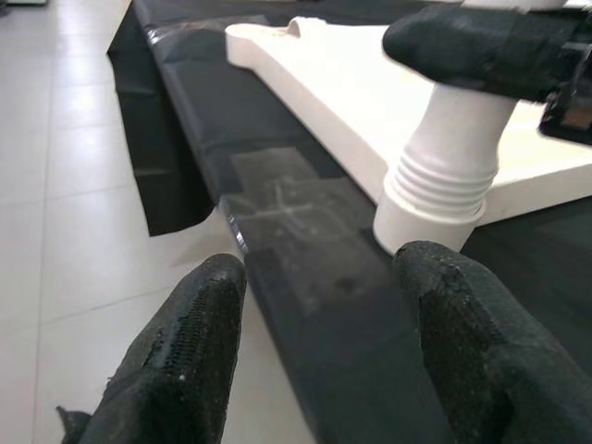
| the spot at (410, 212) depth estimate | 7.4 in. |
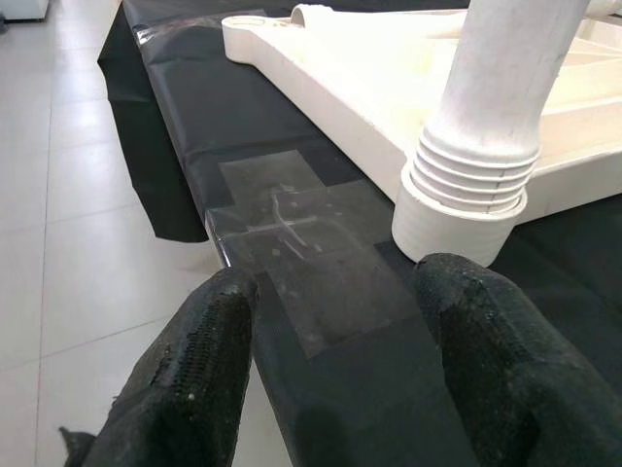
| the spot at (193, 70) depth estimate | 14.4 in. |
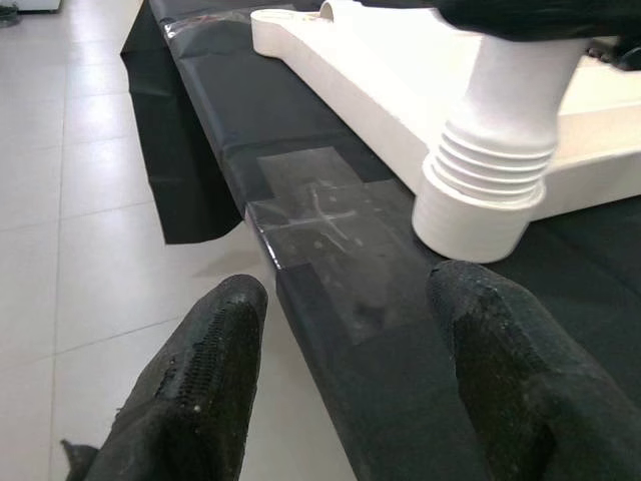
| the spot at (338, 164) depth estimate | 10.5 in. |
